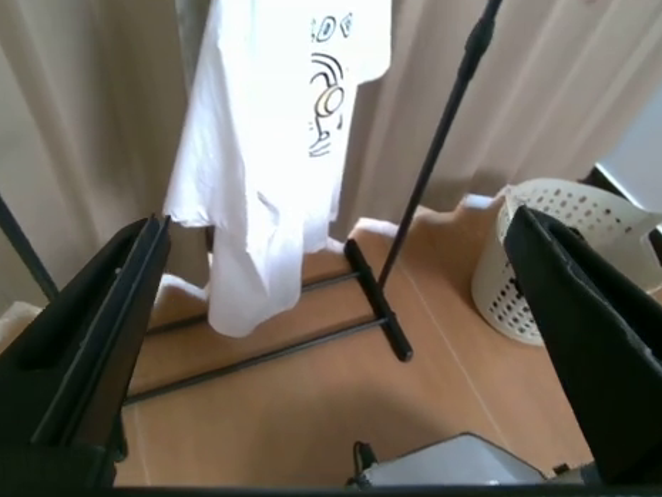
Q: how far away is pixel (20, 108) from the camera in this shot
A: 733 mm
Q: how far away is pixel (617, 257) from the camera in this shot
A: 1311 mm
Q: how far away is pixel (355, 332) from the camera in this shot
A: 1311 mm
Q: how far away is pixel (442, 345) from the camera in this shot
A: 1326 mm
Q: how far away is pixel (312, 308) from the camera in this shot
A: 1341 mm
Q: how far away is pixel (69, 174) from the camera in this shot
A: 869 mm
